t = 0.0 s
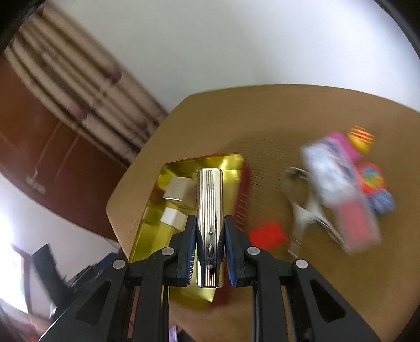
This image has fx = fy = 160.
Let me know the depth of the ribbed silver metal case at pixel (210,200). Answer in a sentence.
The depth of the ribbed silver metal case at pixel (210,200) is 10.8 centimeters.

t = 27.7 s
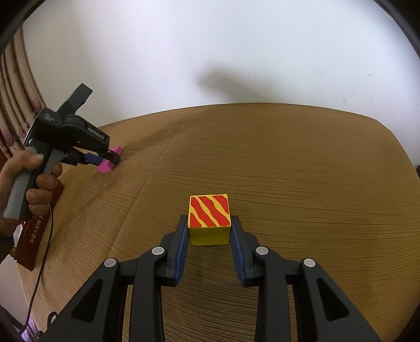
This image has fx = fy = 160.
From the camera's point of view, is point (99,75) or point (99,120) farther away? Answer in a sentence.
In this photo, of point (99,120) and point (99,75), the more distant one is point (99,120).

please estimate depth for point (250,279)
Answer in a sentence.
The camera sees point (250,279) at a depth of 6.0 centimeters.

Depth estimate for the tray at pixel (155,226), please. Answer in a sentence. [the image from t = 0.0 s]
The tray at pixel (155,226) is at a depth of 32.3 centimeters.

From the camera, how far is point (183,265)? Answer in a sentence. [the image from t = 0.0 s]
By my estimate, point (183,265) is 6.9 centimeters from the camera.

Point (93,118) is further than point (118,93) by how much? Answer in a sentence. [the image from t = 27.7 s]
Point (93,118) is farther from the camera than point (118,93) by 10.8 centimeters.

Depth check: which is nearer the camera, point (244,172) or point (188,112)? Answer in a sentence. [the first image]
Out of point (244,172) and point (188,112), closest to the camera is point (244,172).

